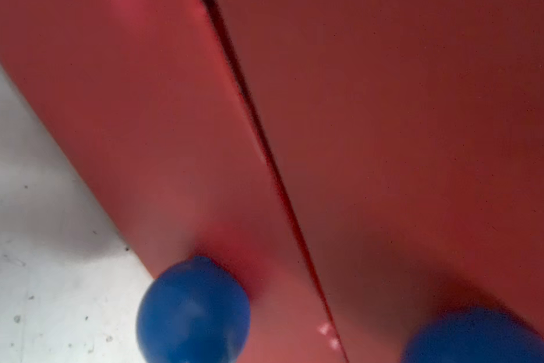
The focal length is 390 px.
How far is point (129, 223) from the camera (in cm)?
11.8
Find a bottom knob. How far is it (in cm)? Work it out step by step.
Location: (193, 320)
Opposite edges: (147, 290), (237, 357)
Apparent span = √((237 − 147)² + (357 − 290)²) = 112 px
Real span ≈ 2.9 cm
Distance from the camera = focal length × real span / apparent span = 390 × 2.9 / 112 = 10.1 cm
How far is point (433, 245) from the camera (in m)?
0.065
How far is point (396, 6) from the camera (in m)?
0.047
